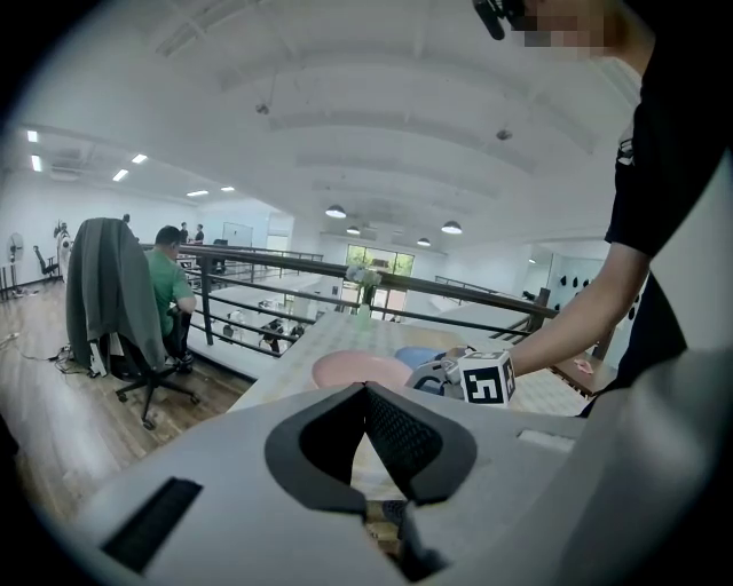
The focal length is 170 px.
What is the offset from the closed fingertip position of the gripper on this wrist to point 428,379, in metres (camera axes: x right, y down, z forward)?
(0.107, 0.103, 0.178)

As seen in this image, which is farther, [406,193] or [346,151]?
[406,193]

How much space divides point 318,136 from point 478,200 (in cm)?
394.7

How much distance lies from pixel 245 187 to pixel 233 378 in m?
3.845

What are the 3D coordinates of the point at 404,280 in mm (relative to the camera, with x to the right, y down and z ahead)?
(240, -80, 1043)

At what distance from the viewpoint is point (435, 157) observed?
2.747m

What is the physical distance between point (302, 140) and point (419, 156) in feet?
7.924

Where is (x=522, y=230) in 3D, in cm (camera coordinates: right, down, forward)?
(338.3, -137.0, 286.2)

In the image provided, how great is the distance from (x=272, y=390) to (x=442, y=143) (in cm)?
385.7

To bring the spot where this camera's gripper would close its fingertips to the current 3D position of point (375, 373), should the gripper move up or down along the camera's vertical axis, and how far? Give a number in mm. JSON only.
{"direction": "down", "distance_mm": 173}

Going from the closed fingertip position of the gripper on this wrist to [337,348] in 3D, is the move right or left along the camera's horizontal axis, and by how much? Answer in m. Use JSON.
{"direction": "left", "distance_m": 0.110}

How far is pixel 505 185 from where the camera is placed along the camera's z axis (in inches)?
108.31

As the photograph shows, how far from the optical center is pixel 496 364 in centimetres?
18.9

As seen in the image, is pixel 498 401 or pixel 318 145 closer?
pixel 498 401

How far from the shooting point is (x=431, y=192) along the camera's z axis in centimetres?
391.8

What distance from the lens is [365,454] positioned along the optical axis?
242 mm

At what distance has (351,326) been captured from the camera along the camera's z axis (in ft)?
2.697

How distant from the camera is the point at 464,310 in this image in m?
2.302

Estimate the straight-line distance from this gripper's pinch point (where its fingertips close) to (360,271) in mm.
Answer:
656

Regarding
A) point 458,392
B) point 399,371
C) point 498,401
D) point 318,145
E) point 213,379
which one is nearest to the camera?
point 498,401

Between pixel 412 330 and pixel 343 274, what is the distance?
537mm

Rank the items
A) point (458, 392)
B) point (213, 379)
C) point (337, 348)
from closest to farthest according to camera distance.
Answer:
point (458, 392)
point (337, 348)
point (213, 379)

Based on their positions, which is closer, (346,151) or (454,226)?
(346,151)

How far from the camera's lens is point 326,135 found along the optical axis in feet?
8.709

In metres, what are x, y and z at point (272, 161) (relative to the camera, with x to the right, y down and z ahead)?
(-2.111, -2.990, 3.079)

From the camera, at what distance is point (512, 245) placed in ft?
10.490

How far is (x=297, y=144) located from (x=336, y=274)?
3817 mm
